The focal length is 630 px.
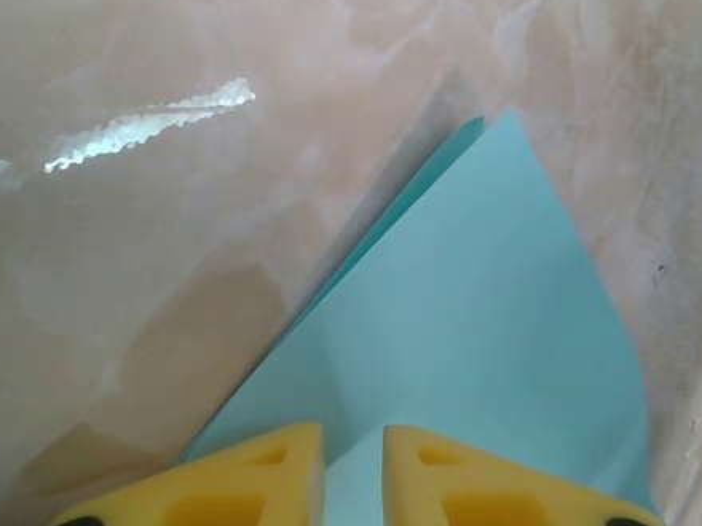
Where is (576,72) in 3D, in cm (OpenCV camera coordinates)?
(5.4, -4.6, 14.9)

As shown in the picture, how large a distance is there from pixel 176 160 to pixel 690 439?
22.2cm

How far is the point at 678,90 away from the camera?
19.5 centimetres

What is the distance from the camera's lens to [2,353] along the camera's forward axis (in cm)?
6.7

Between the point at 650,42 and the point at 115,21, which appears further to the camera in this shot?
the point at 650,42

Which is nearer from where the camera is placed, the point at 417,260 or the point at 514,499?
the point at 514,499

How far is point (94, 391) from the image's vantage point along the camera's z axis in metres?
0.075

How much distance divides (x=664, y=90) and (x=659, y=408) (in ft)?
0.332

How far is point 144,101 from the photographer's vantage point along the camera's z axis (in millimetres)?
75

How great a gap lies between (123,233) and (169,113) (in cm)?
1.6

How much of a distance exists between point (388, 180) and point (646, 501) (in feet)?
0.513

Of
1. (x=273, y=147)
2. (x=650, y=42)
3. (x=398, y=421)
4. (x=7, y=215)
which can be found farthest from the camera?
(x=650, y=42)

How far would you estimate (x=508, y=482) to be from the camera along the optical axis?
2.88 inches

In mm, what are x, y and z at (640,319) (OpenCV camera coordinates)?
(86, 17, 187)

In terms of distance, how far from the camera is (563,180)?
14.9 cm

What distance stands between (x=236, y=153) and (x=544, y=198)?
0.260 ft

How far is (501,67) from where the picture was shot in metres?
0.127

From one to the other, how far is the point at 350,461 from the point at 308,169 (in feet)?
0.157

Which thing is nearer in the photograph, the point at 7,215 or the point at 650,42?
the point at 7,215

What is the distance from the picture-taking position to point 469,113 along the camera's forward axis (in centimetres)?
12.1

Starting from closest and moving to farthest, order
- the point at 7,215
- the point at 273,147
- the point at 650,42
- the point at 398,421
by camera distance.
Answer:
the point at 7,215 → the point at 273,147 → the point at 398,421 → the point at 650,42

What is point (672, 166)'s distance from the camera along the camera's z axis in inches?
7.74

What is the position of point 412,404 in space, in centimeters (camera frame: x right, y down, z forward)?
(1.1, 2.5, 11.3)
